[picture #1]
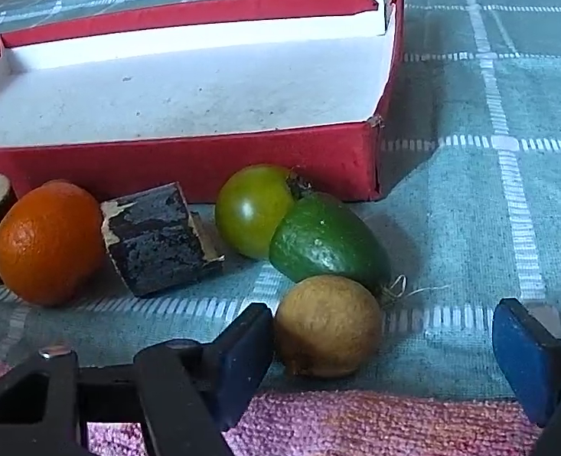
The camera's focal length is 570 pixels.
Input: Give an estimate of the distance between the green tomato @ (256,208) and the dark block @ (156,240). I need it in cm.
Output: roughly 3.5 cm
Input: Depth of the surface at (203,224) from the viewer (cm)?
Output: roughly 22.9 cm
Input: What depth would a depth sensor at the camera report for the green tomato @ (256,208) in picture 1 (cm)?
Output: roughly 19.0 cm
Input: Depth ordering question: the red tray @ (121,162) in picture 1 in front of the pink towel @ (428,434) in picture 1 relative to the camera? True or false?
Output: false
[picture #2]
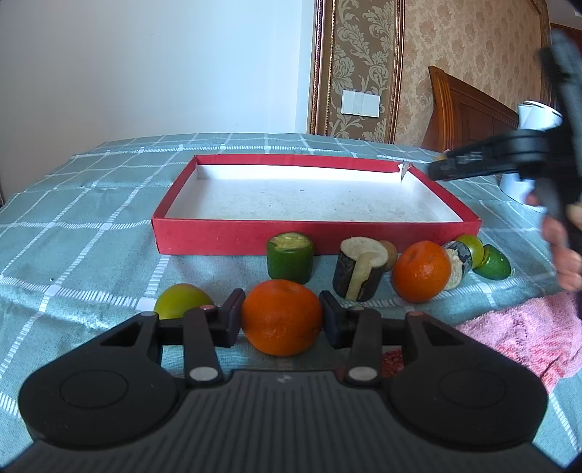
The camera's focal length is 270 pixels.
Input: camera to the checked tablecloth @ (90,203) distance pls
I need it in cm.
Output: roughly 28.4 cm
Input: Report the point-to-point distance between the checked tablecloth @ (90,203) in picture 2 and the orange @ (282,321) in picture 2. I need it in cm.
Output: roughly 30.8 cm
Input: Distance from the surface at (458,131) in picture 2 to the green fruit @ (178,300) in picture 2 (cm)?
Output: roughly 137.8 cm
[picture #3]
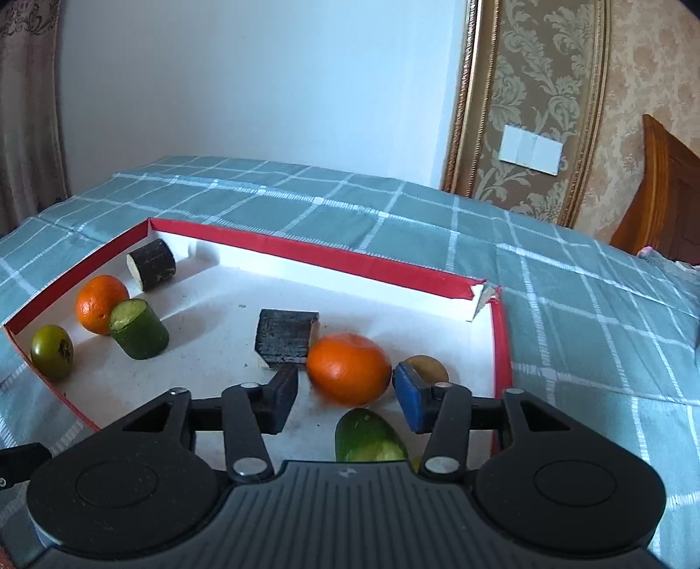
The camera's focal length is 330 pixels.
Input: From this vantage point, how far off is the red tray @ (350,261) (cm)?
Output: roughly 24.9 cm
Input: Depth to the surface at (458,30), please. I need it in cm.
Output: roughly 54.3 cm
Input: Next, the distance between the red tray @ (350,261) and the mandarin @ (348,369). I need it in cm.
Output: roughly 11.4 cm
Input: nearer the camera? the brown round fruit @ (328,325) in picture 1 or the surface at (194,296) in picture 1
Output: the brown round fruit @ (328,325) in picture 1
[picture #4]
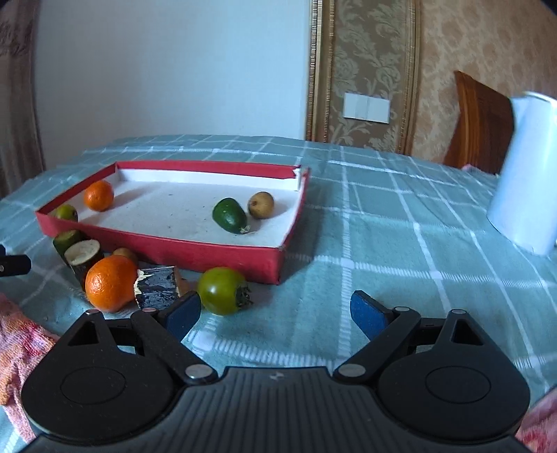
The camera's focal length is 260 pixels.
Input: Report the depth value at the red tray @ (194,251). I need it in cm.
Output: roughly 19.1 cm
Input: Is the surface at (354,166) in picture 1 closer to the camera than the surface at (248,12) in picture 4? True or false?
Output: true
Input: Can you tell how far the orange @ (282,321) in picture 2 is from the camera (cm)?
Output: roughly 11.6 cm
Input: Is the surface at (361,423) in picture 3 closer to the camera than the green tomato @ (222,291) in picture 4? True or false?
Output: true
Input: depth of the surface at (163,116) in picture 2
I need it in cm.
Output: roughly 78.2 cm
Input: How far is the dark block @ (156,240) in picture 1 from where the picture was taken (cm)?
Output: roughly 18.5 cm
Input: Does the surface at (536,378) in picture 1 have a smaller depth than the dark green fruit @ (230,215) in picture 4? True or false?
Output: true
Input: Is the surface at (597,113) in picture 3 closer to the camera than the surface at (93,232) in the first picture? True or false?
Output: false
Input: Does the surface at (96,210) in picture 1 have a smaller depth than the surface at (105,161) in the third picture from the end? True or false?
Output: true
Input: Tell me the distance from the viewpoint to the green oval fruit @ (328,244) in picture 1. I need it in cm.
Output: roughly 17.3 cm
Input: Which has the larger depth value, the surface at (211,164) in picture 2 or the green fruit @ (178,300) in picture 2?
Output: the surface at (211,164) in picture 2
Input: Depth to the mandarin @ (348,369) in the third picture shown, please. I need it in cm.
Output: roughly 15.2 cm
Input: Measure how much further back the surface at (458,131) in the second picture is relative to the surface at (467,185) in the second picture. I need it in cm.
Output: roughly 58.6 cm
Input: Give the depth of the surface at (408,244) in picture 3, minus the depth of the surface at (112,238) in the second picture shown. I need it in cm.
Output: 12.5 cm
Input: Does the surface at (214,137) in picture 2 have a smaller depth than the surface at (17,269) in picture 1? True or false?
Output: false
